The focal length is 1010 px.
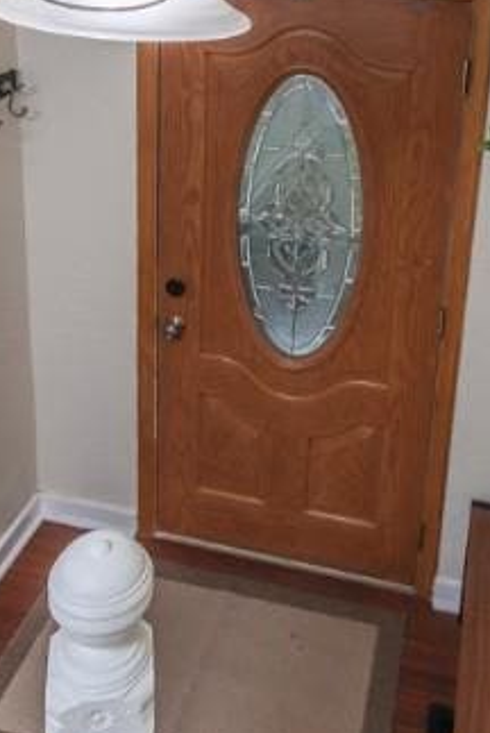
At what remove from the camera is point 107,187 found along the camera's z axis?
10.4 ft

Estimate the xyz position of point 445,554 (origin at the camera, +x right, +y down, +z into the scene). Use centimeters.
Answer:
(66, 61, 334)

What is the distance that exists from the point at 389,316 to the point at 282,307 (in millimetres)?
343

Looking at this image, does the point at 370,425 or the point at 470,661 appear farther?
the point at 370,425

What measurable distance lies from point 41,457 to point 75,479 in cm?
15

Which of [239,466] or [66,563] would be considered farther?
[239,466]

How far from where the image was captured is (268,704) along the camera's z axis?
3008 millimetres

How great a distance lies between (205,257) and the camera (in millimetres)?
3177

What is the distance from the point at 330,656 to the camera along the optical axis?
3.18m

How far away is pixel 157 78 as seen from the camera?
117 inches

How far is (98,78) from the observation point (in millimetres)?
3022

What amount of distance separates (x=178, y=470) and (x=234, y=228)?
0.92m

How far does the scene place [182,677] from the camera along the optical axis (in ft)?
10.1

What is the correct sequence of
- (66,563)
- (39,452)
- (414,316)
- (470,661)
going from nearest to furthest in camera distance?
(66,563) < (470,661) < (414,316) < (39,452)

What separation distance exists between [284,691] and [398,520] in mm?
667

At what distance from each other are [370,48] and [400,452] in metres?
1.27

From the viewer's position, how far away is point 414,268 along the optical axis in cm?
300

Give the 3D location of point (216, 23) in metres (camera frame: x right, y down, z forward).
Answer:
(-0.04, -0.49, 1.42)

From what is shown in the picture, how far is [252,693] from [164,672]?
10.9 inches

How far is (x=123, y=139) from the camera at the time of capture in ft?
10.1

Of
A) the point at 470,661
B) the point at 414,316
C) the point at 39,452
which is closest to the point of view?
the point at 470,661

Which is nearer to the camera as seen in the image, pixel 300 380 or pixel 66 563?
pixel 66 563

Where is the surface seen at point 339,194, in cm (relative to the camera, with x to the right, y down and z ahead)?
(28, -52, 299)
